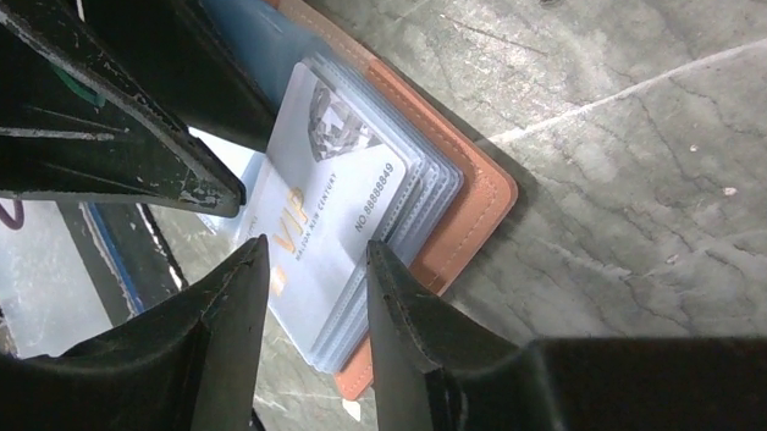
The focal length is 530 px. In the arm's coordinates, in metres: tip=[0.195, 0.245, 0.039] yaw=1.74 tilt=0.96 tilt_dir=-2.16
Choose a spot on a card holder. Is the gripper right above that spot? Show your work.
Card holder: pixel (486, 198)
Where the gripper would land: (351, 237)
Gap right in the image ≈ 0.038 m
Gap up in the image ≈ 0.018 m
Image right, in the arm's axes = (cos(yaw), sin(yaw)) = (cos(1.74), sin(1.74)) = (-0.168, 0.986)
Image up, in the arm's axes = (-sin(yaw), cos(yaw)) = (-0.986, -0.168)
Move = gap right × image right + gap up × image up = 0.038 × (-0.168, 0.986) + 0.018 × (-0.986, -0.168) = (-0.024, 0.034) m
Target = tip + move = (0.195, 0.245) + (-0.024, 0.034) = (0.171, 0.279) m
Distance to move = √((-0.024)² + 0.034²) = 0.042 m
Lined up (within 0.02 m)? 0.042 ≥ 0.02, so no
